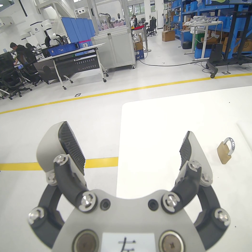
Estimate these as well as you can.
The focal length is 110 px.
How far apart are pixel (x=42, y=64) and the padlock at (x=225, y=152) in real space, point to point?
161.8 in.
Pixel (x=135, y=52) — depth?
134.1 in.
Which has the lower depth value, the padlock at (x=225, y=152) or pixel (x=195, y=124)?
The padlock at (x=225, y=152).
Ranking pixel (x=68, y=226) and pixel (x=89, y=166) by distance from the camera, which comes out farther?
Pixel (x=89, y=166).
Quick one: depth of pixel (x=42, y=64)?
119.2 in.
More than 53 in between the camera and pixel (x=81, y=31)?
Yes.
